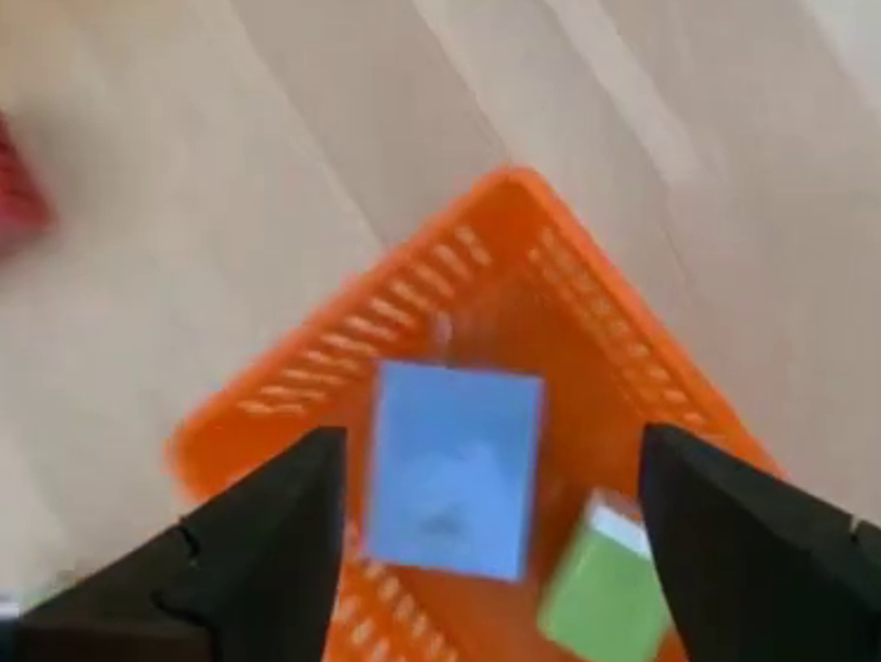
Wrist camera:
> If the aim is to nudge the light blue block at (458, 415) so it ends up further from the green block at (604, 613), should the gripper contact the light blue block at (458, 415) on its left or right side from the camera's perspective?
right
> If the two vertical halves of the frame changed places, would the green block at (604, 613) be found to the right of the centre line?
no
